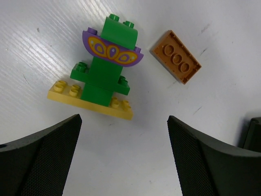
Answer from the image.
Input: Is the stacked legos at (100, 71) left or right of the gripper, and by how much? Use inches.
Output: left: 1.0 inches
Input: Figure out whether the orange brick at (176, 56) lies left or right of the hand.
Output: right
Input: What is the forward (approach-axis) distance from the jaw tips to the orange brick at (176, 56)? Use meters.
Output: 0.085 meters
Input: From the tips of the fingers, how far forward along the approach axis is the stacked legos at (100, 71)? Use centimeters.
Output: 4.3 centimeters
